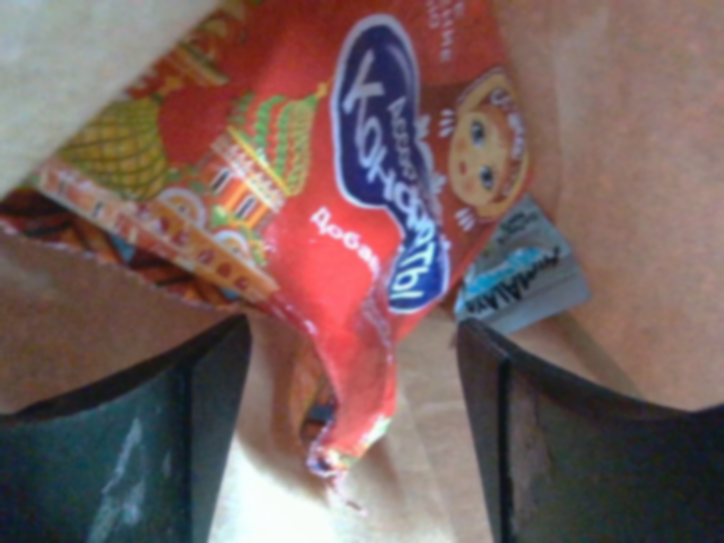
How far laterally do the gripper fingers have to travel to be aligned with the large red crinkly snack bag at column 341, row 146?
5 mm to the left.
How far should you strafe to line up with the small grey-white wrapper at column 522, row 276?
103 mm to the right.
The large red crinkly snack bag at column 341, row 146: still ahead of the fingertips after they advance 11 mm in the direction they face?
Yep.
